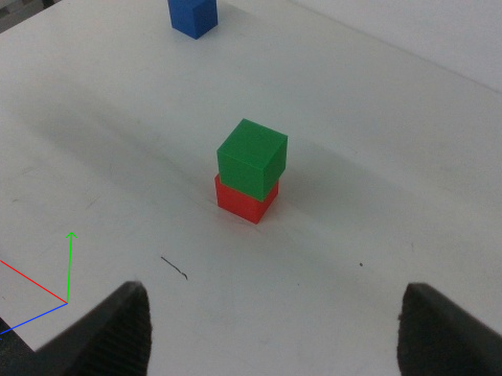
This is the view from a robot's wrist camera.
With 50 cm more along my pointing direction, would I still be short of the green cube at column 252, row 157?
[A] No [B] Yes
[A] No

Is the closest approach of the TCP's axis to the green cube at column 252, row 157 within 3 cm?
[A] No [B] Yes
[A] No

